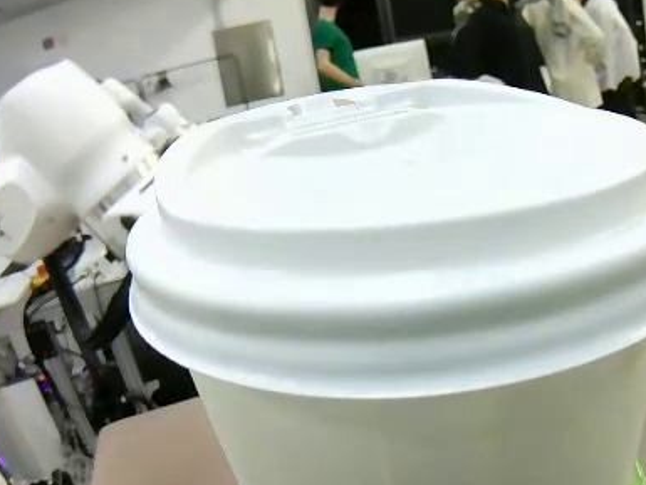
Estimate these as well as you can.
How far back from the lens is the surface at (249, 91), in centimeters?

Maybe 602.6 cm.

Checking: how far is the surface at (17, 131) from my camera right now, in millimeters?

Depth: 455 mm.

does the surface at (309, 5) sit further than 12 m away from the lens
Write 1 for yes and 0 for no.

0

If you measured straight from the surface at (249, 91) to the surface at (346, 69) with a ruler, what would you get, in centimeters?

approx 221.8 cm

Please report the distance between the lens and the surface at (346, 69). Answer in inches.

I'd say 158.7 in.

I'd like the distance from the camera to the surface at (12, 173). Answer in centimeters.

I'd say 45.3 cm.

